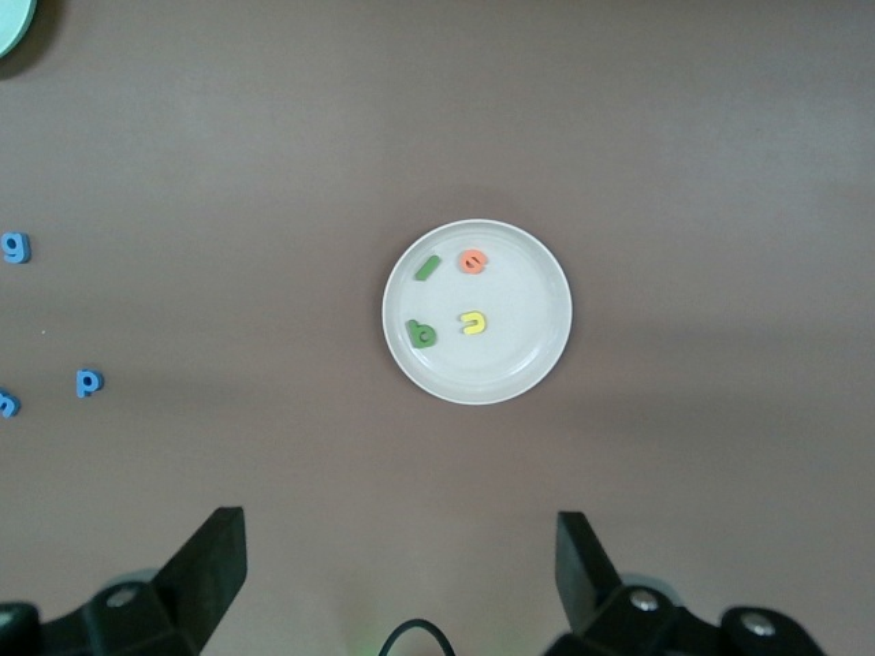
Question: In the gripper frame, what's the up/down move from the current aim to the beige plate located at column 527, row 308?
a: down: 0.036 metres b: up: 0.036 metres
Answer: b

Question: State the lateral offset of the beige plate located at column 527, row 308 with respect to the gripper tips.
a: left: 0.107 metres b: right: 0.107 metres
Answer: b

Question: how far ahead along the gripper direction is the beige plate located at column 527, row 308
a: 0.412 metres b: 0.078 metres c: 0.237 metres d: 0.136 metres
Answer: a

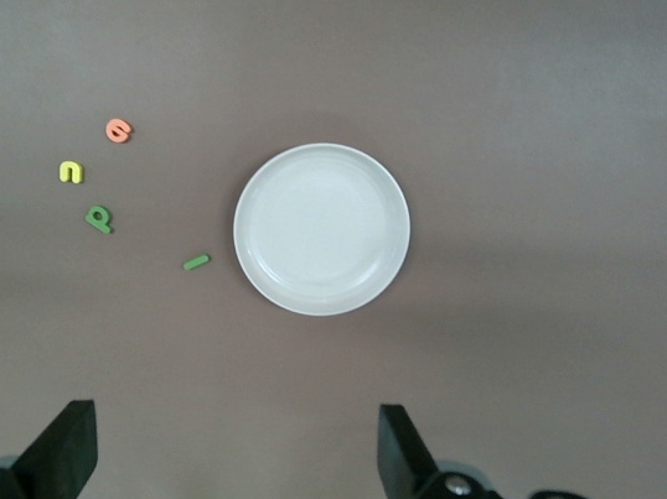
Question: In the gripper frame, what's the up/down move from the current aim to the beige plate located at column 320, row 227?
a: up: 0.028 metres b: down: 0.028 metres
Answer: a

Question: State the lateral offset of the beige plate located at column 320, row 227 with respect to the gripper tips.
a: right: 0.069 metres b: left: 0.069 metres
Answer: a

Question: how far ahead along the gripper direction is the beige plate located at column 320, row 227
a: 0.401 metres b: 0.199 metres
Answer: a

